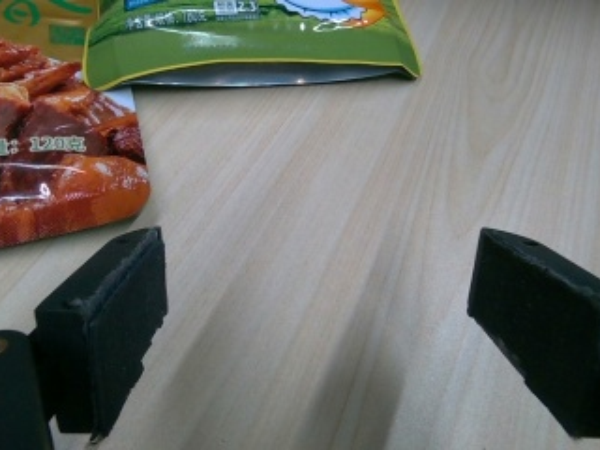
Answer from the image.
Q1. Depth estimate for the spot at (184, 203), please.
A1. about 5.7 inches

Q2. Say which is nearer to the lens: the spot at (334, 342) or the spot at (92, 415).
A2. the spot at (92, 415)

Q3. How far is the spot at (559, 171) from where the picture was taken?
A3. about 6.9 inches

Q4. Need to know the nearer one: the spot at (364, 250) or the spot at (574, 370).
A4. the spot at (574, 370)

